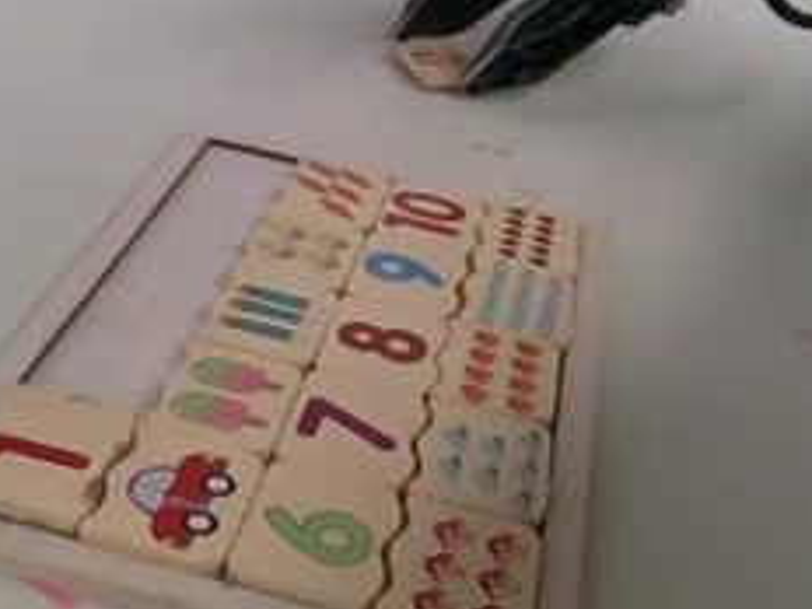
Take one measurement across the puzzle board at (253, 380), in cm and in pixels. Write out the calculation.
Physical span ≈ 12.8 cm
Edges: (27, 316), (586, 476)
Span in pixels = √((586 − 27)² + (476 − 316)²) = 581 px
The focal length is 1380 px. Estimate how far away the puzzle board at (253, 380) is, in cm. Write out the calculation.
Distance from the camera = focal length × physical span / span in pixels = 1380 × 12.8 / 581 = 30.4 cm
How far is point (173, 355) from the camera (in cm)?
30.6
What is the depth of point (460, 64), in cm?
47.9
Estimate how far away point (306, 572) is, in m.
0.251
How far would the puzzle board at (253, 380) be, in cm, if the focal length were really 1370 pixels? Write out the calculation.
Distance from the camera = focal length × physical span / span in pixels = 1370 × 12.8 / 581 = 30.2 cm
